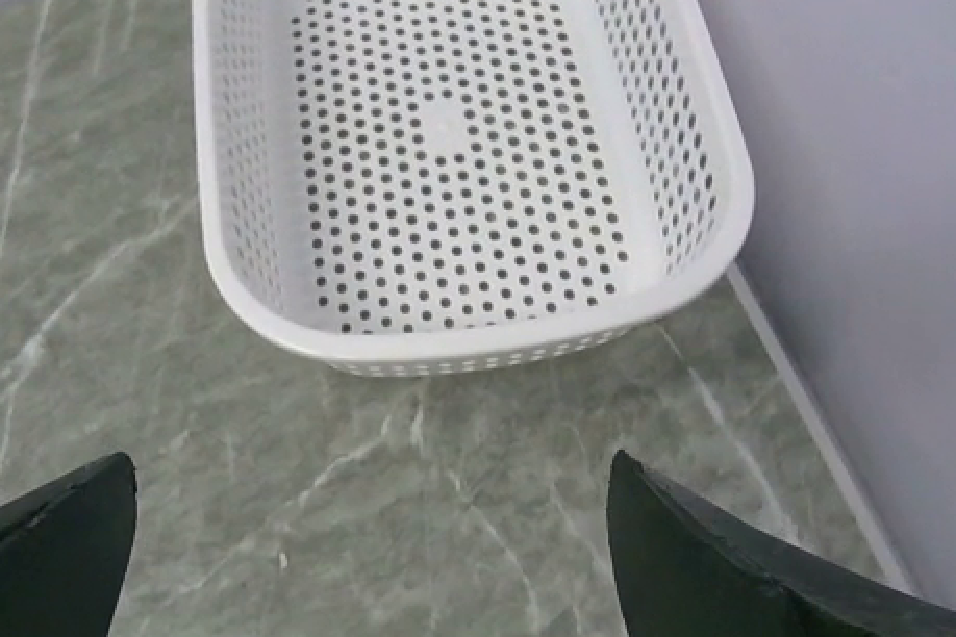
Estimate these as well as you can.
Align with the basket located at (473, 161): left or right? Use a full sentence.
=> To bring the tool in line with the basket, nudge it right.
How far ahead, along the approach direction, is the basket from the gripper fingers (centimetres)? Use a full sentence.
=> The basket lies ahead of the gripper tips, along the gripper axis, by 30.7 cm.
